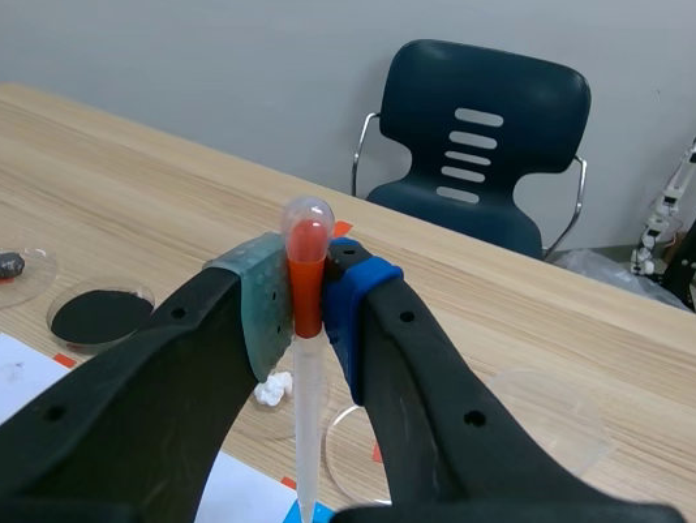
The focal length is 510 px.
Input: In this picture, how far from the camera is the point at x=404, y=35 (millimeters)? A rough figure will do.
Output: 1141
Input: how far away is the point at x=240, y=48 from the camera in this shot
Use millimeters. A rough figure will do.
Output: 1099
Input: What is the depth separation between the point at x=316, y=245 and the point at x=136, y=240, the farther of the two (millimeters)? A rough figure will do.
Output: 452
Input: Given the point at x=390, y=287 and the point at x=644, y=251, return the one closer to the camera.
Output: point at x=390, y=287
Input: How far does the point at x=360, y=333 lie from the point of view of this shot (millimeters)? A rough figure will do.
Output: 98
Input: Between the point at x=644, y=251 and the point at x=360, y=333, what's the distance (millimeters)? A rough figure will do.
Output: 1854
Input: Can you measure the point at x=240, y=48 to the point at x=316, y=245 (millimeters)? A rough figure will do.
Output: 1123
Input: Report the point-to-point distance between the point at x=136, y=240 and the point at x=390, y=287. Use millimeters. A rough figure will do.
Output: 517
